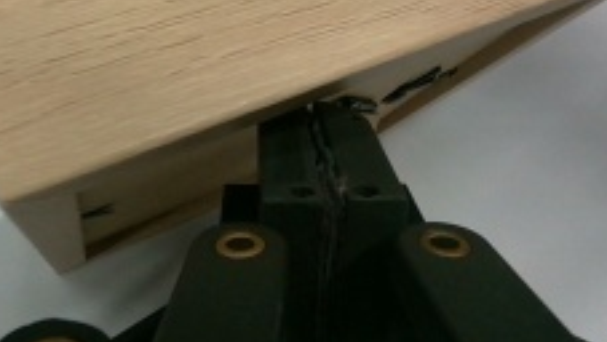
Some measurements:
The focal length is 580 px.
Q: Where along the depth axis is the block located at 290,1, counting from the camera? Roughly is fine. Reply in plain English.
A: Its depth is about 8 cm.
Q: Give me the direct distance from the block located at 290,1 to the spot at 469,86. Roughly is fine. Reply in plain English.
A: They're about 17 cm apart.
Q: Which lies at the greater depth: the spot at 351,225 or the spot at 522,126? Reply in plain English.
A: Farther: the spot at 522,126
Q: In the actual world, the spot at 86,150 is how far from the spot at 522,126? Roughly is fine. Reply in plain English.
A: roughly 20 cm
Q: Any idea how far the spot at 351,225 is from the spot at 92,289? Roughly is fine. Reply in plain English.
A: 12 cm
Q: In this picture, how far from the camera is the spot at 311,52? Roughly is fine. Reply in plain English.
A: The depth is 8 cm.
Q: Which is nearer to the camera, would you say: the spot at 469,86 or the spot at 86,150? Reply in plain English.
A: The spot at 86,150, by the look of it.
